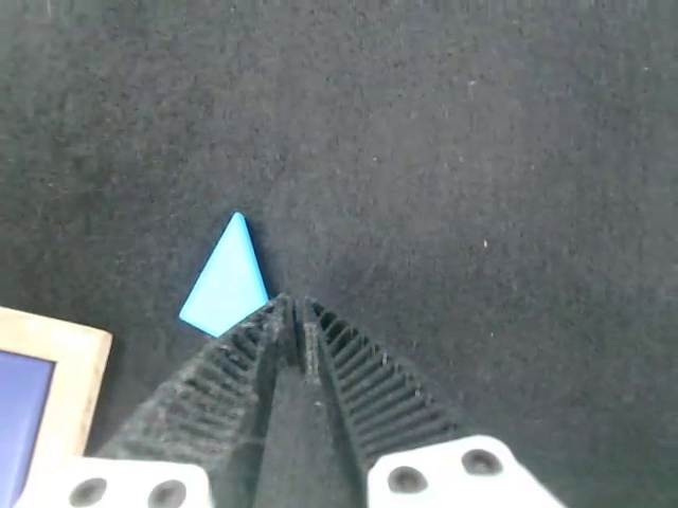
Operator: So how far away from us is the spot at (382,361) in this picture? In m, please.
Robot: 0.101 metres.
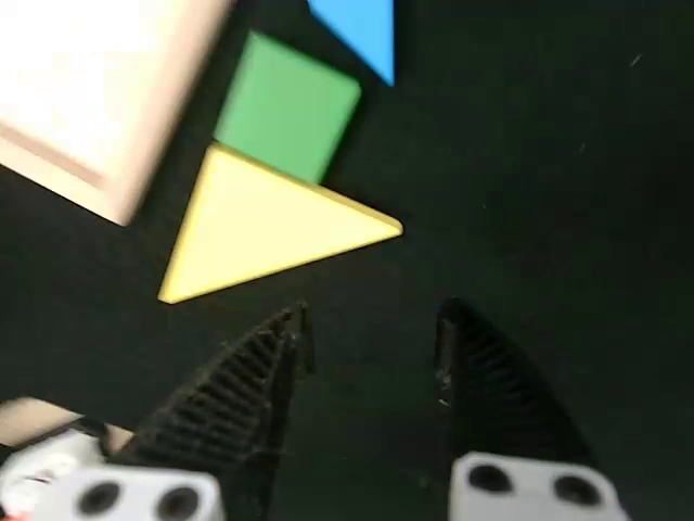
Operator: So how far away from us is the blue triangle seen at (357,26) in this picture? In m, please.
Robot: 0.140 metres.
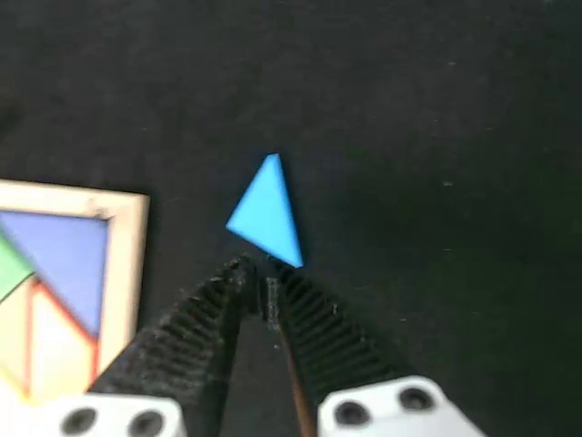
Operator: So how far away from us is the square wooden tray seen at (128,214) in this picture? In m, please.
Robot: 0.174 metres.
